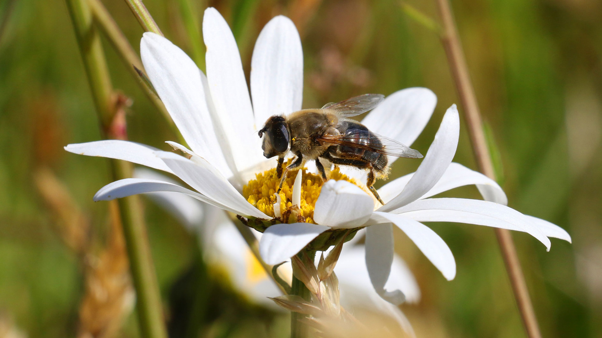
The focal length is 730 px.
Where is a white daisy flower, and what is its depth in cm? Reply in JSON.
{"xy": [314, 204], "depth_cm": 6.3}
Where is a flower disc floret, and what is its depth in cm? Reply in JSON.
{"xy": [270, 185], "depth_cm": 6.8}
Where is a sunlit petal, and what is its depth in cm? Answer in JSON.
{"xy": [229, 91], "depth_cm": 6.9}
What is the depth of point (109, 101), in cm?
6.4
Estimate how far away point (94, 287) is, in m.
0.071
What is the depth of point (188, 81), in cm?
6.4
